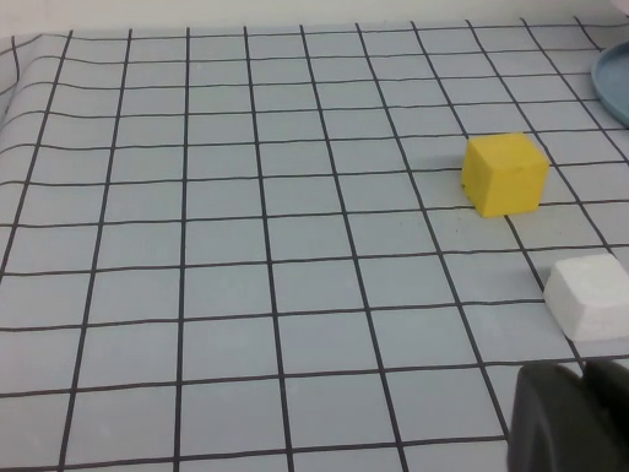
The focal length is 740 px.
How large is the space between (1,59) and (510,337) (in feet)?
1.68

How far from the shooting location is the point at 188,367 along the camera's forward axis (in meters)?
0.37

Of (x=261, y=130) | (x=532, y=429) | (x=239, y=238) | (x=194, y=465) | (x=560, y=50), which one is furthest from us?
(x=560, y=50)

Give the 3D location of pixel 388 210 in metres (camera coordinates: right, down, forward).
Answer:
(0.047, -0.017, 0.482)

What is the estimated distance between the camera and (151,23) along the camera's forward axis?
68.7 centimetres

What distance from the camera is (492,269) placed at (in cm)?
44.1

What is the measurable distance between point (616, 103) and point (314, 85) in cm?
23.1

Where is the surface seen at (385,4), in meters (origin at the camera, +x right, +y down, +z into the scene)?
(0.066, -0.217, 0.701)

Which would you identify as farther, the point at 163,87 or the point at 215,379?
the point at 163,87

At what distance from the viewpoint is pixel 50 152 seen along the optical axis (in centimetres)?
52.0

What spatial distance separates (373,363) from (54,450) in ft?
0.51

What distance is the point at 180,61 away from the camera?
2.089ft

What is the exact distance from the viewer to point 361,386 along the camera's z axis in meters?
0.37

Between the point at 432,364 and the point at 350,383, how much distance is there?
1.75 inches

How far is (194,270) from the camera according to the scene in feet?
1.41

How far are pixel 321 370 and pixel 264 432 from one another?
4.6 cm

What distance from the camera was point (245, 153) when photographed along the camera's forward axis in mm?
529

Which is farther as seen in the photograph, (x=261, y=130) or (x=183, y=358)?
(x=261, y=130)

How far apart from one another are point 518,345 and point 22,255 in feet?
0.93

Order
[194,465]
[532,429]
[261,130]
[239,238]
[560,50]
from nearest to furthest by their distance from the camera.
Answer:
1. [532,429]
2. [194,465]
3. [239,238]
4. [261,130]
5. [560,50]

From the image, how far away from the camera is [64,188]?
0.49m

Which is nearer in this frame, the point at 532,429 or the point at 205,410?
the point at 532,429

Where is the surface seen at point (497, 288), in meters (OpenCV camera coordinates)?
(0.103, 0.030, 0.428)
